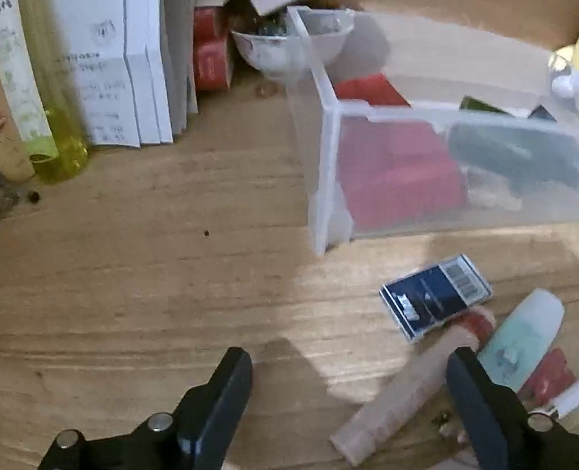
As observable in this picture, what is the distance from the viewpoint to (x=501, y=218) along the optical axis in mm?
168

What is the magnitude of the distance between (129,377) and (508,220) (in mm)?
212

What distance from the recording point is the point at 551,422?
0.06m

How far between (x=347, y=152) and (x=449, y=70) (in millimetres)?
201

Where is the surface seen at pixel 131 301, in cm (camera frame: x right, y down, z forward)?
(-7.6, 2.9, 15.2)

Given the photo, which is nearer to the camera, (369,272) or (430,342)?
(430,342)

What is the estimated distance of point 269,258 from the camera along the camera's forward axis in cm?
16.5

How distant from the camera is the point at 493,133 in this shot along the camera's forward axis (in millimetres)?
117

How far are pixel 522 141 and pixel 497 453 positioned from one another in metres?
0.12

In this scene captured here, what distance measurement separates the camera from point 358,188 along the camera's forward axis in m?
0.14

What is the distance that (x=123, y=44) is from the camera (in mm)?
170

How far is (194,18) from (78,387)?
0.784 feet

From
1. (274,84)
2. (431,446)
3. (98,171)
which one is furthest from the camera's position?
(274,84)

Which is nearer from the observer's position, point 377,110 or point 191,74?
point 377,110

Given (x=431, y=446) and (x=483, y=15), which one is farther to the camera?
(x=483, y=15)

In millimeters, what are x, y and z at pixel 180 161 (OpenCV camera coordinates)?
(-73, -48, 218)

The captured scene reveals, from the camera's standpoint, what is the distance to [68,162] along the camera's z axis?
0.21m

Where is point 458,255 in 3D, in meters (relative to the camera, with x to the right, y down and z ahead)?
(0.082, 0.009, 0.155)

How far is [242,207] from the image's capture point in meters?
0.19

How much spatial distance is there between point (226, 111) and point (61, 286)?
17.4 centimetres

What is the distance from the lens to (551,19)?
0.28 m

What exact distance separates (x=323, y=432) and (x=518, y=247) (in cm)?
14.6

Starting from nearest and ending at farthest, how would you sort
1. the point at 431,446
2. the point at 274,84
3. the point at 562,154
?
the point at 431,446, the point at 562,154, the point at 274,84
